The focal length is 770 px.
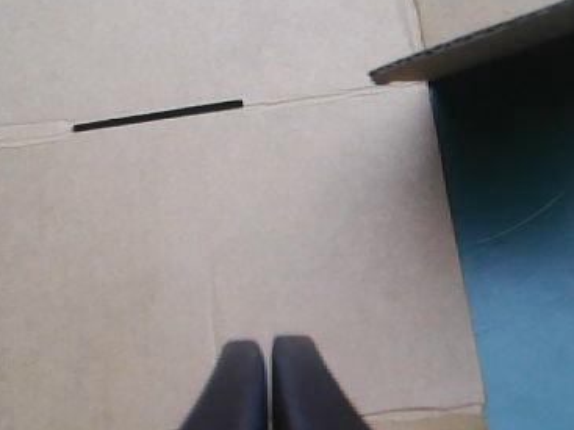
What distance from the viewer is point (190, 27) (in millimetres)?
259

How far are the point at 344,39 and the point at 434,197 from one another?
0.06 metres

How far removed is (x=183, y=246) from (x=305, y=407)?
5.76 inches

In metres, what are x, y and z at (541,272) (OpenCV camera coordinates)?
(0.071, 0.016, 0.221)

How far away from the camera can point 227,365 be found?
0.348 ft

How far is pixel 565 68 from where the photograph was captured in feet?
0.78

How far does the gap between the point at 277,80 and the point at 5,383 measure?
0.412 ft

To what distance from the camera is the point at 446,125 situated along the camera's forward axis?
23.7 centimetres

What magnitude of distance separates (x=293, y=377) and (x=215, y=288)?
0.13 metres

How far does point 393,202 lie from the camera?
0.766ft

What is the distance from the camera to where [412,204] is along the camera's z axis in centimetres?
23.2

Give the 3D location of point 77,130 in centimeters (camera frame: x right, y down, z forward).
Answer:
(-6.9, -2.8, 25.2)

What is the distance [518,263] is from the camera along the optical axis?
0.22m

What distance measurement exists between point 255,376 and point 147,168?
0.15m

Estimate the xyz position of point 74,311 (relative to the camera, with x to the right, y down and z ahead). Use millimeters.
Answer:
(-65, 29, 234)

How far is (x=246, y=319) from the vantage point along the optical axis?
0.743 ft

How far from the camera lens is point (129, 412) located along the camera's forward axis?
222 millimetres

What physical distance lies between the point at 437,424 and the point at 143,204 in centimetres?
10.8
